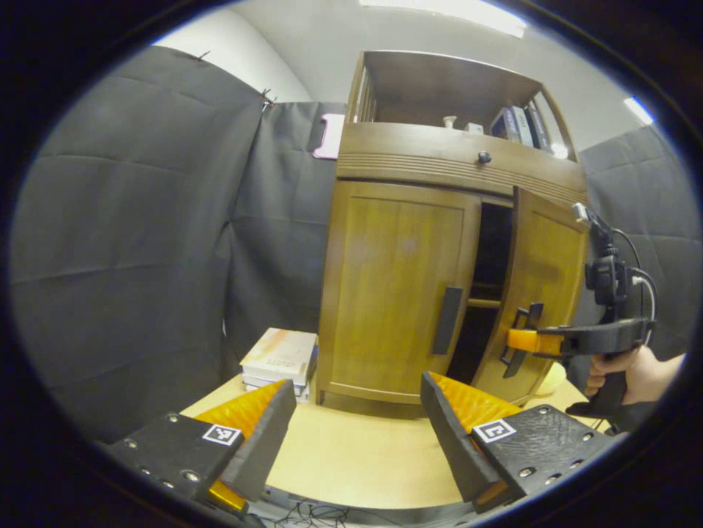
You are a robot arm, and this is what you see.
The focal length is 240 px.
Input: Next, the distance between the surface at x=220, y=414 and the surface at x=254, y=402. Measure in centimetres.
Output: 2.1
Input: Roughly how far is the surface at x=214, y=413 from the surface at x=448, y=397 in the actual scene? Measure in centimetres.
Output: 11.0
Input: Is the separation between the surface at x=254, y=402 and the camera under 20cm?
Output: Yes
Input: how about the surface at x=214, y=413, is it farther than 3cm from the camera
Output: Yes
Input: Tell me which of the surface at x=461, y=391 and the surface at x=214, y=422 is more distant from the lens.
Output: surface at x=461, y=391
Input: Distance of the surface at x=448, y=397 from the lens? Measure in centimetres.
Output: 9.0
